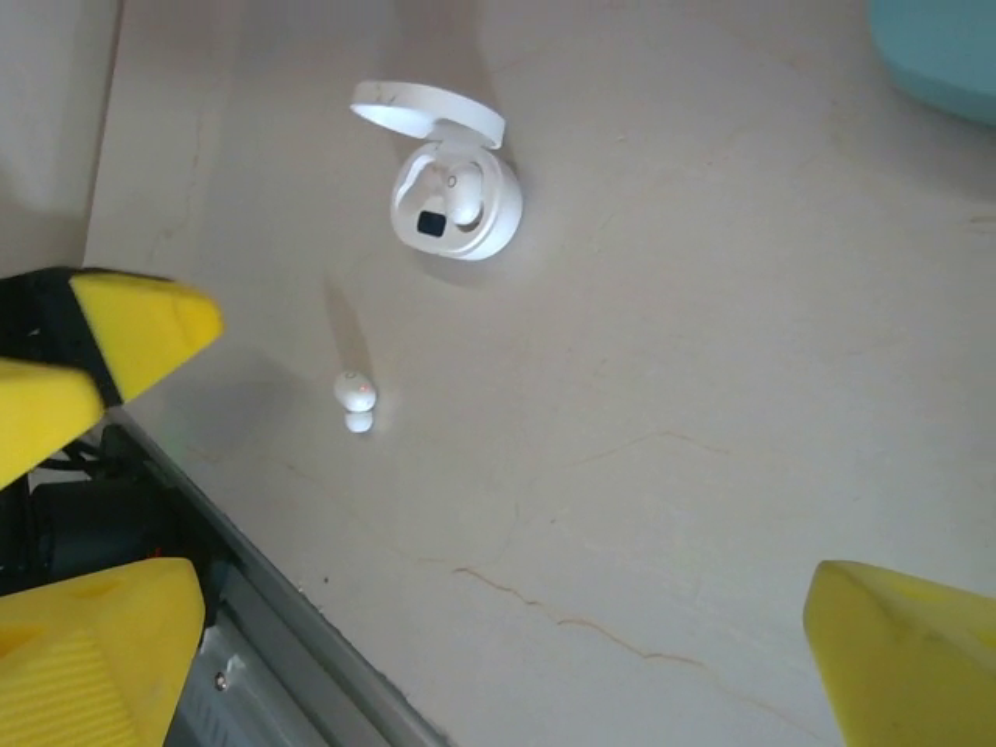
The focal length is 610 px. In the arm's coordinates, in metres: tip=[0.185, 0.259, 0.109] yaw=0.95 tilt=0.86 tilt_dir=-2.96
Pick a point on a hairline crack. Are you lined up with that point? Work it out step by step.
Hairline crack: pixel (593, 627)
Spot straight below the gripper: (728, 520)
Error right in the image ≈ -0.044 m
Error up in the image ≈ -0.039 m
Image right, in the arm's axes = (cos(yaw), sin(yaw)) = (cos(0.95), sin(0.95)) = (0.582, 0.813)
Image up, in the arm's axes = (-sin(yaw), cos(yaw)) = (-0.813, 0.582)
Move = error right * image right + error up * image up = -0.044 * (0.582, 0.813) + (-0.039) * (-0.813, 0.582) = (0.006, -0.058) m
Goal = tip + move = (0.185, 0.259) + (0.006, -0.058) = (0.191, 0.201) m
Length of the move = sqrt(0.006^2 + (-0.058)^2) = 0.058 m
Lined up (within 0.02 m)? 0.058 >= 0.02, so no
